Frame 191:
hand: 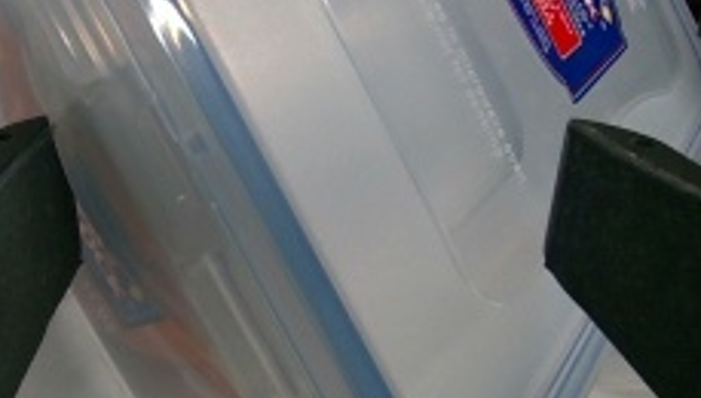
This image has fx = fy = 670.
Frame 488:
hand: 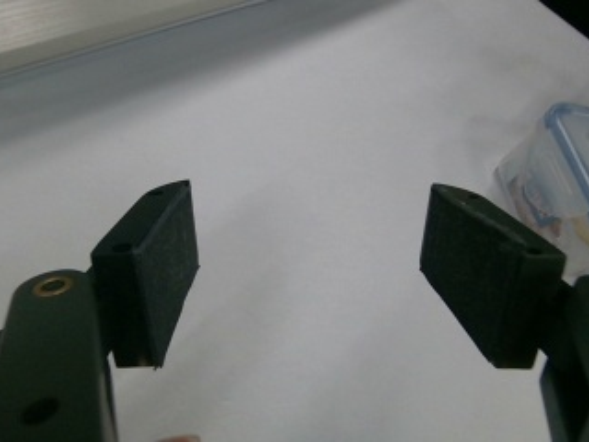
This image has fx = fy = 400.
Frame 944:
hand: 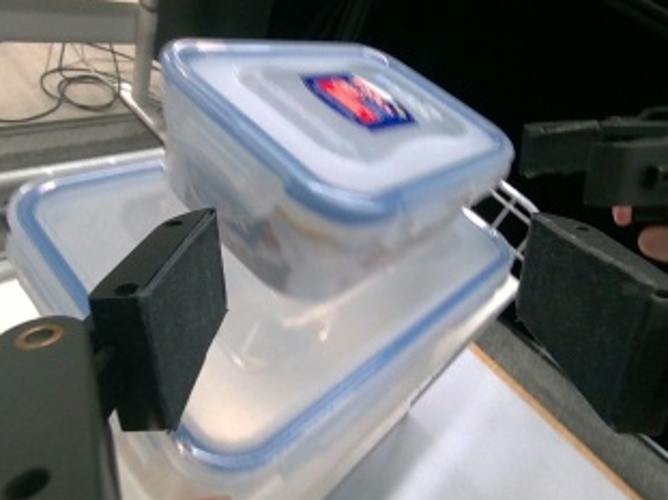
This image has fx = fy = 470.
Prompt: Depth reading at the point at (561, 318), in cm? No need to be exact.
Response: ~10 cm.

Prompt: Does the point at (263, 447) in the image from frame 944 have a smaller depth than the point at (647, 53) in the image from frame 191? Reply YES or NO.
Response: YES.

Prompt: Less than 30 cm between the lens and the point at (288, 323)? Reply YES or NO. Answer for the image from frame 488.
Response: YES.

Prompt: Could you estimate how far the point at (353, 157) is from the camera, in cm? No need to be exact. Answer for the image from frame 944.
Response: ~14 cm.

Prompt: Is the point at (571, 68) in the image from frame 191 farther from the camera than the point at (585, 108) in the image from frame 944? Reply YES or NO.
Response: NO.

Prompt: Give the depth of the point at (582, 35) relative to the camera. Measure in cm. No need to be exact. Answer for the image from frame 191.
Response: ~15 cm.

